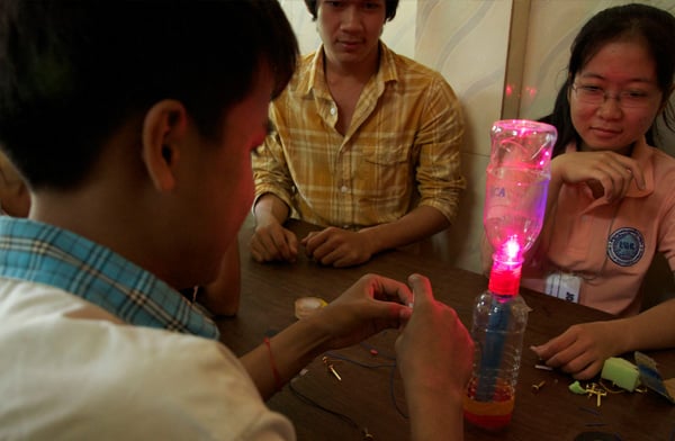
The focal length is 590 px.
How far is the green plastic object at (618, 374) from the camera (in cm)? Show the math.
Endpoints: (603, 364), (640, 383)
Physical span ≈ 7.0 cm
Span in the image = √((640 - 603)² + (383 - 364)²) = 42 px
Distance = focal length · physical span / span in the image = 590 · 7.0 / 42 = 98.3 cm
